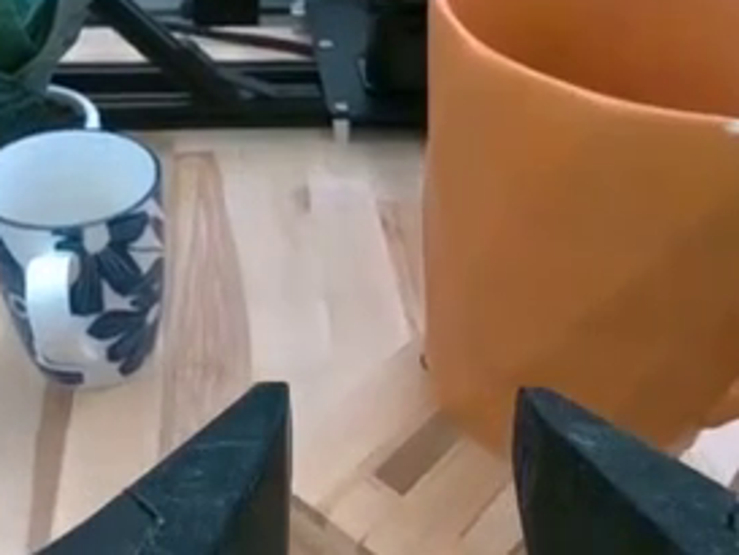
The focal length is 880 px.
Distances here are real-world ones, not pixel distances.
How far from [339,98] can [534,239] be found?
1.741 feet

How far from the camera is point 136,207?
0.40 metres

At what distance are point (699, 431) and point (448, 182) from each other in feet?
0.29

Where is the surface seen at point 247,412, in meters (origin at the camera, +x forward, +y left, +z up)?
(0.095, 0.013, -0.015)

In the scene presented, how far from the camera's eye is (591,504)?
0.08 m

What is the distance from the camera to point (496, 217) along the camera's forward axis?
17.0 cm

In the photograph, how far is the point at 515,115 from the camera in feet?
0.51

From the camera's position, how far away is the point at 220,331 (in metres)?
0.51

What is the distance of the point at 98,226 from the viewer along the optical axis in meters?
0.39

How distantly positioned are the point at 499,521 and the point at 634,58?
0.370 ft

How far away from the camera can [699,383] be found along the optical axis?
0.19 meters

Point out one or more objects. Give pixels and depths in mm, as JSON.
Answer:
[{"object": "orange mug", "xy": [667, 185], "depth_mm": 149}]

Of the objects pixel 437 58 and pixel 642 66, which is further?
pixel 642 66

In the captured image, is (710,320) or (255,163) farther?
(255,163)

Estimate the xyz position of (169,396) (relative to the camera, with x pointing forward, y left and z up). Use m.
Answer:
(0.465, 0.108, -0.064)

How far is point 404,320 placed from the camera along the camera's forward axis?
523mm

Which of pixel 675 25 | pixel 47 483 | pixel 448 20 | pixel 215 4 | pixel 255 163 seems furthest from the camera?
pixel 215 4

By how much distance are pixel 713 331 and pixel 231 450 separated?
12.1cm
